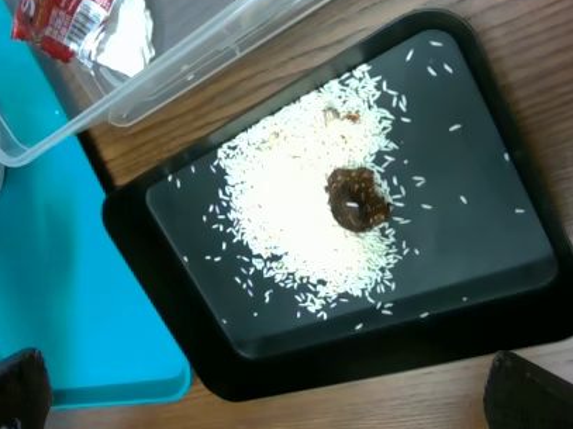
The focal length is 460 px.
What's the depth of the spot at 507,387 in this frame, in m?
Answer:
Close to 0.089 m.
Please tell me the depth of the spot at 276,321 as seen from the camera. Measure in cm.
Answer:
Maybe 36.0 cm.
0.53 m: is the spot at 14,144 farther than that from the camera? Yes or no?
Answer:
No.
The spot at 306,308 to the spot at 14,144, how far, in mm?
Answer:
224 mm
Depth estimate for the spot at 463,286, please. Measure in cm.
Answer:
29.6 cm or so.
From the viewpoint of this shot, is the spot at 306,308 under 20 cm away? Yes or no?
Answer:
No.
